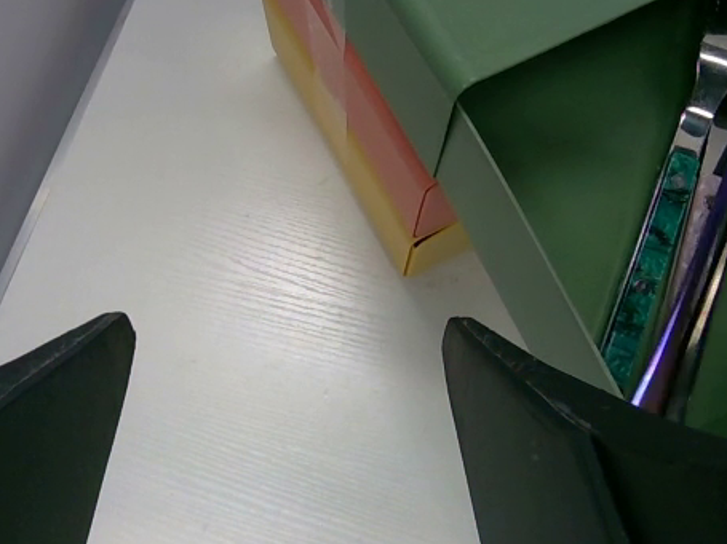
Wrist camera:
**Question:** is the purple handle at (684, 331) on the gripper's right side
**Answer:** yes

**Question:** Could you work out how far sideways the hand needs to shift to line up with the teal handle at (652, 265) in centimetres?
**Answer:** right: 13.7 cm

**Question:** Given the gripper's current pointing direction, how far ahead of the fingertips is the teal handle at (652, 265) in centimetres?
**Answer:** 6.8 cm

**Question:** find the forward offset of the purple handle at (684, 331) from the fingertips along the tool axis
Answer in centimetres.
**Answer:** 4.4 cm

